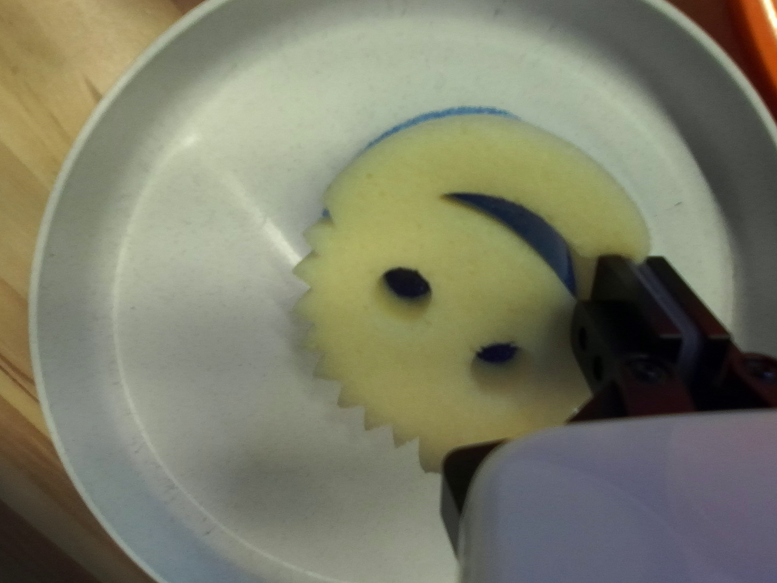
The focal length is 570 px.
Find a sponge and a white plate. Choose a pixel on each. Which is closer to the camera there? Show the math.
Sponge: pixel (465, 312), depth ≈ 16.3 cm
White plate: pixel (174, 379), depth ≈ 20.8 cm
Comparison: 16.3 < 20.8
Closer: sponge
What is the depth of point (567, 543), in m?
0.07
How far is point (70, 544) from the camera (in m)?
0.23
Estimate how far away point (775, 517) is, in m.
0.07
